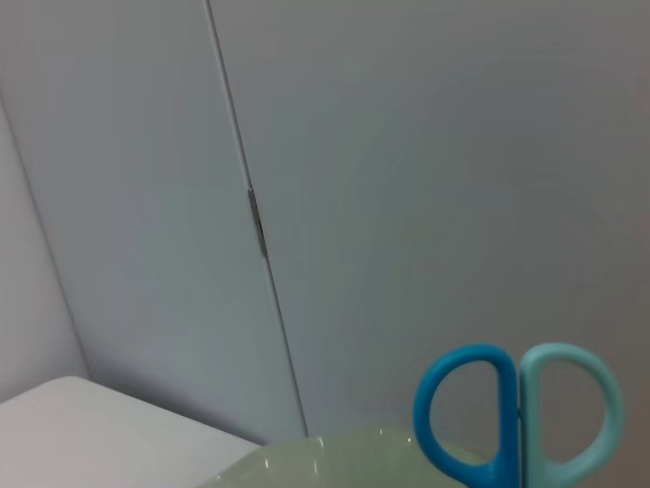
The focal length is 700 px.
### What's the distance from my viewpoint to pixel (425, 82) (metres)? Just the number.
0.329

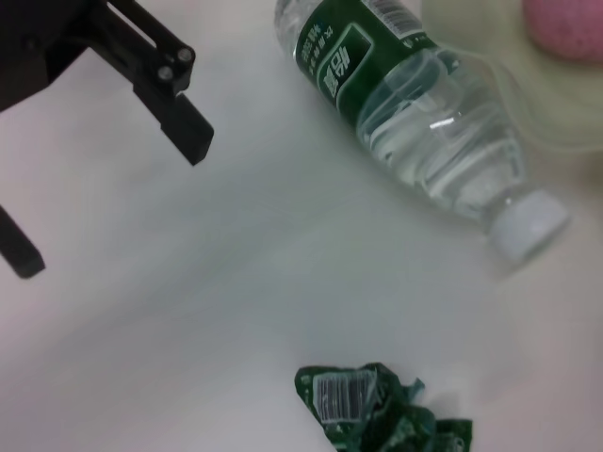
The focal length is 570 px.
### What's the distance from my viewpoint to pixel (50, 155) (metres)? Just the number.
0.341

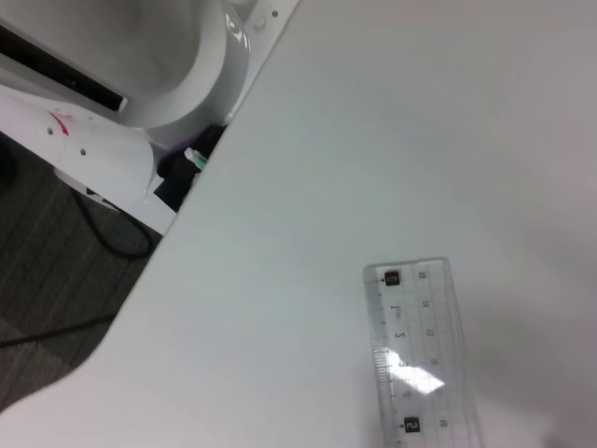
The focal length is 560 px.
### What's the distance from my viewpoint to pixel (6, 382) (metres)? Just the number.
1.167

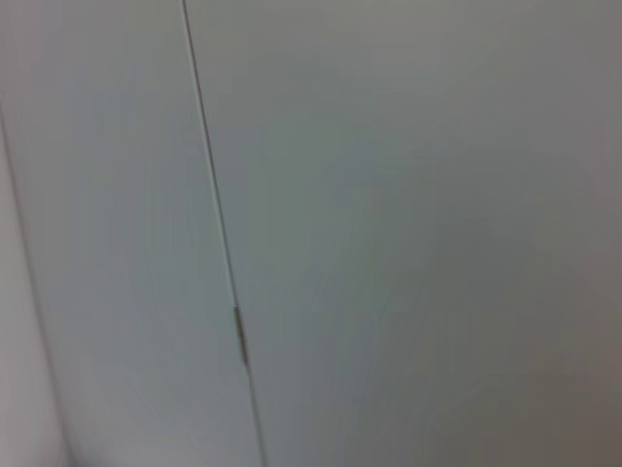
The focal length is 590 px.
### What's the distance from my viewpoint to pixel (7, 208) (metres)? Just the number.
0.715

